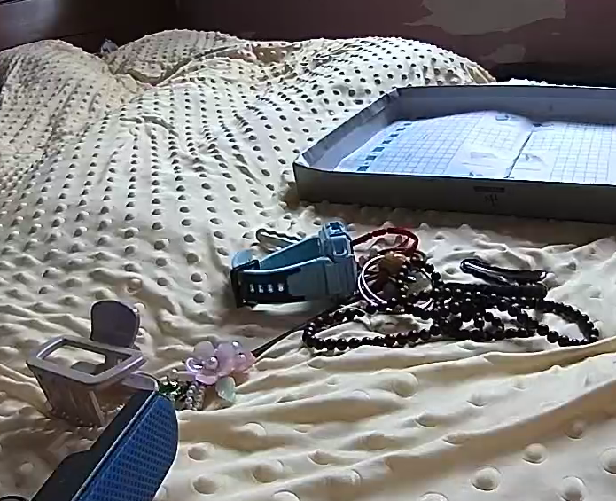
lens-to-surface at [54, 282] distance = 349 millimeters.
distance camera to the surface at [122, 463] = 93 millimeters.
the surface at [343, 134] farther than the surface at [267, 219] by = 135 millimeters.
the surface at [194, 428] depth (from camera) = 207 millimeters.
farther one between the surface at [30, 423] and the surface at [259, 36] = The surface at [259, 36].
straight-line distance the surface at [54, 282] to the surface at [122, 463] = 293 millimeters.
